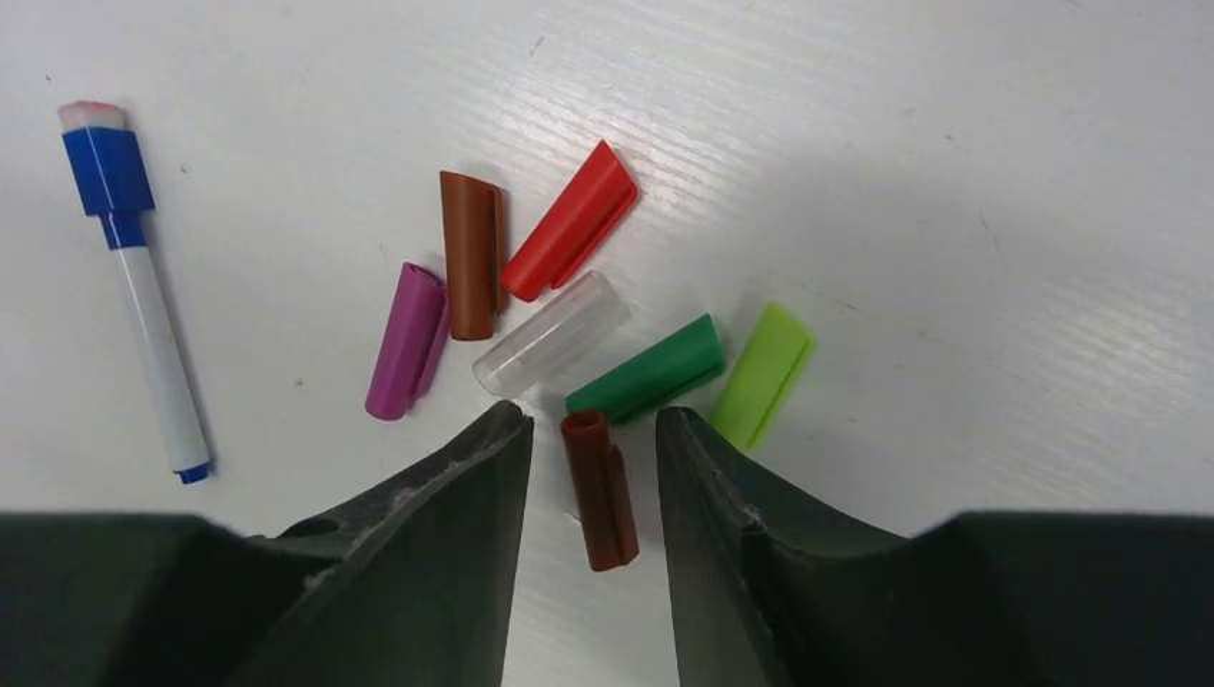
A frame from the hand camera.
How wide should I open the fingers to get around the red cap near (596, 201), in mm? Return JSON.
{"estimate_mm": 14}
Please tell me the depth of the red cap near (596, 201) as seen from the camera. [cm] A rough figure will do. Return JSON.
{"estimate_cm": 14}
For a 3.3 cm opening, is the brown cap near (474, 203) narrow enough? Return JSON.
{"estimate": true}
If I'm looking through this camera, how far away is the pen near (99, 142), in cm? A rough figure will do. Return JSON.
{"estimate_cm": 17}
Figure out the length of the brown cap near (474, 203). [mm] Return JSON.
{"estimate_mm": 40}
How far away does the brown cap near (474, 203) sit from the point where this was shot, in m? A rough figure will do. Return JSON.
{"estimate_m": 0.15}
